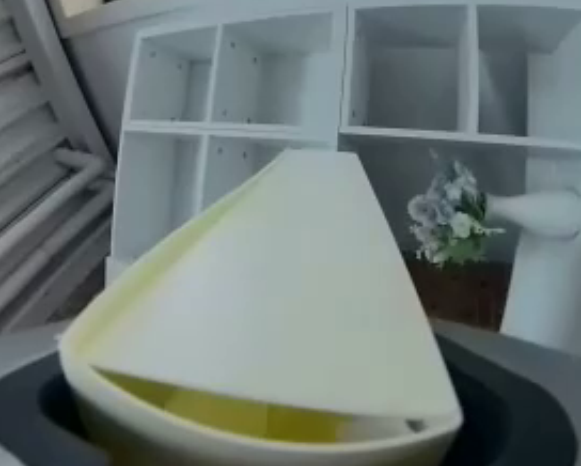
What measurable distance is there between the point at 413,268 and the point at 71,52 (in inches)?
72.79

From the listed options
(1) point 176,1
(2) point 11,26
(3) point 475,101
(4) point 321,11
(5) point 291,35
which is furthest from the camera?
(2) point 11,26

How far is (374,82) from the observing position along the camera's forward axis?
822 millimetres

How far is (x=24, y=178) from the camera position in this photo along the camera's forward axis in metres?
1.365

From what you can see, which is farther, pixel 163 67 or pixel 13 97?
pixel 13 97

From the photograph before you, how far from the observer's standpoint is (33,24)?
3.283 feet

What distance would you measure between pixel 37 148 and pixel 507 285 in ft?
7.242

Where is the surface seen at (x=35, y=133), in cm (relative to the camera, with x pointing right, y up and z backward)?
(-134.9, 46.1, -135.0)

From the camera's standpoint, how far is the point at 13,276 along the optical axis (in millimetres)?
1090

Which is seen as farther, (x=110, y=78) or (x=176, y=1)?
(x=110, y=78)

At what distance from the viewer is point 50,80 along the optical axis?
4.012ft

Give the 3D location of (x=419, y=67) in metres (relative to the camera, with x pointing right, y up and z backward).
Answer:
(0.356, 0.428, -0.754)

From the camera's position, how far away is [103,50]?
112.9 cm

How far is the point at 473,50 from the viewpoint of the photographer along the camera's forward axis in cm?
47.3

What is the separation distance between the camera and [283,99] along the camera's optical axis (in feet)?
2.865

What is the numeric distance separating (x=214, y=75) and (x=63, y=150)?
131.8 centimetres

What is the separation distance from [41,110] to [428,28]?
6.005 feet

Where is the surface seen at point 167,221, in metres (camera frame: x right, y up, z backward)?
(-0.417, 0.030, -1.059)

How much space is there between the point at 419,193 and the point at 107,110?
1.511 m

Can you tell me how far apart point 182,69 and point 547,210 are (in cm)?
107.7

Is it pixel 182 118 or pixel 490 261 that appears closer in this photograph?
pixel 182 118

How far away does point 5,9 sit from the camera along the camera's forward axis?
962 mm

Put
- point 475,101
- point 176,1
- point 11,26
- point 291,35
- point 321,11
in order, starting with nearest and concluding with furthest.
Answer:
point 475,101
point 321,11
point 291,35
point 176,1
point 11,26
